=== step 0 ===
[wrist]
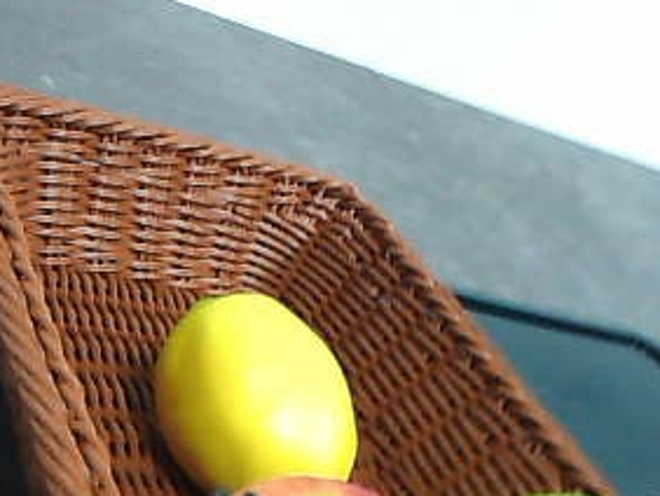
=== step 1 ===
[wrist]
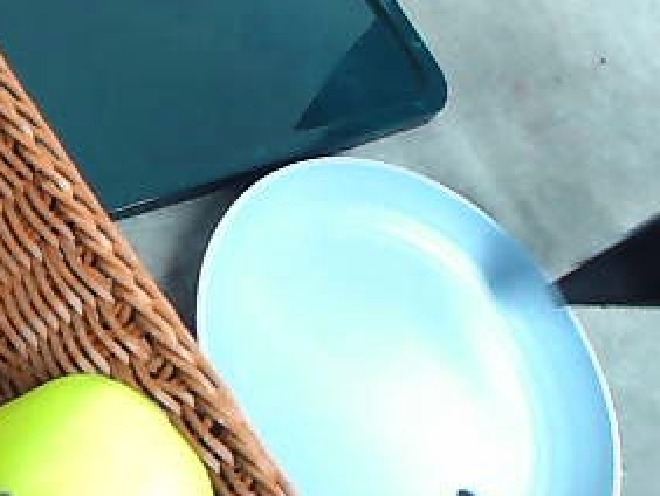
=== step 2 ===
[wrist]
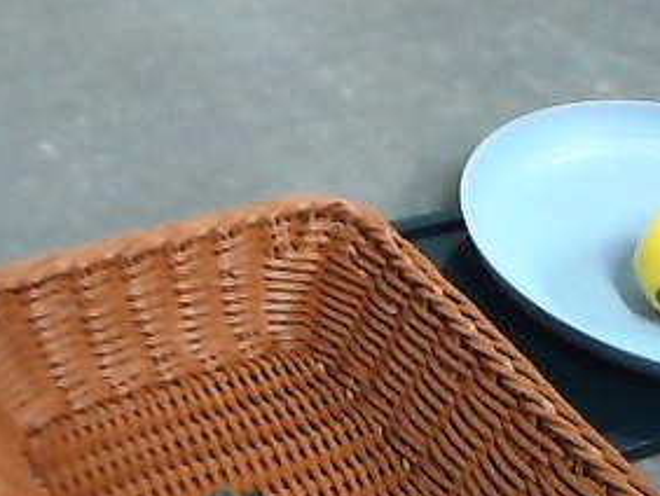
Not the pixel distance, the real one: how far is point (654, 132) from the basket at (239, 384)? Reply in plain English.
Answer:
Roughly 11.2 in in a straight line.
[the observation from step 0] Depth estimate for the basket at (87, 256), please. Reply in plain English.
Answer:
Approximately 15.7 in.
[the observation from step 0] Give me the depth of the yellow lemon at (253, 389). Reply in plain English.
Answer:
The depth is 11.7 in.
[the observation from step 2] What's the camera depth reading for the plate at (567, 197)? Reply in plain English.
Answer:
Roughly 21.9 in.
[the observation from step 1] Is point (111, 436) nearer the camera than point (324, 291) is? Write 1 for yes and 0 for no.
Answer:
1
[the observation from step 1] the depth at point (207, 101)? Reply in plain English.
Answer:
It's 18.1 in away.
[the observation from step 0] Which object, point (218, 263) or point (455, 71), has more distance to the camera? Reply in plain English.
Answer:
Point (455, 71) sits farther back.
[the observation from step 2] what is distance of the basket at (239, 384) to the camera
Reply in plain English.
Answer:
Estimated at 16.6 in.
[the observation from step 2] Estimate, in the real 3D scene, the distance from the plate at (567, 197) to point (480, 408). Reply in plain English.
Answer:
Roughly 8.4 in.
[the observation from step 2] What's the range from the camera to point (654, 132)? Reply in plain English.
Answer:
Depth: 23.0 in.
